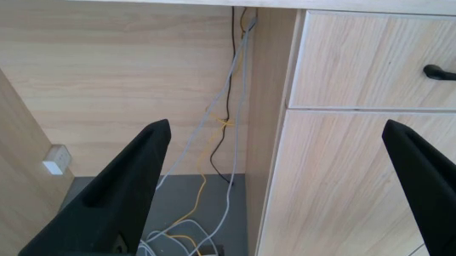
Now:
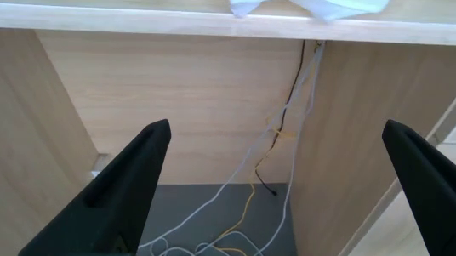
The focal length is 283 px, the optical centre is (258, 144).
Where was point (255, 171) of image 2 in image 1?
[210, 161]
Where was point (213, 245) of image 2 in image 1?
[165, 233]
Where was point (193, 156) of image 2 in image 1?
hidden
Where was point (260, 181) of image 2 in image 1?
[216, 172]
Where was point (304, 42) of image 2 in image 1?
[231, 30]
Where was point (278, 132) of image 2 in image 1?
[225, 122]
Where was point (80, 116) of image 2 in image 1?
[28, 105]
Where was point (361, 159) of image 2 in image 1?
[262, 138]
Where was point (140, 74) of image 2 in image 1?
[78, 63]
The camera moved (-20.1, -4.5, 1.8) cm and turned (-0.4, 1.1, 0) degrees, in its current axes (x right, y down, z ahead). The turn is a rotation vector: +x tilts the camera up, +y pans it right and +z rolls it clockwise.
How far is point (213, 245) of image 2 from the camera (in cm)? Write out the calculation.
In image 1: (165, 233)
Lens distortion: small
Corrected for the turn = (165, 233) rotated by (0.4, -1.1, 0) degrees = (159, 231)
Parallax in x = 159 − 213 = -54 px
Pixels from centre = 159 − 258 = -99 px
Depth = (focal length × move right − pixels from centre × move ahead) / parallax = (283 × (-20.1) − (-99) × 1.8) / (-54) = (-5688.3 − (-178.2)) / (-54) = -5510.1 / (-54) = 102.0 cm
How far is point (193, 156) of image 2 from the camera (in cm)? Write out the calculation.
In image 1: hidden, so can't triangulate
Depth by eye ≈ 103.0 cm
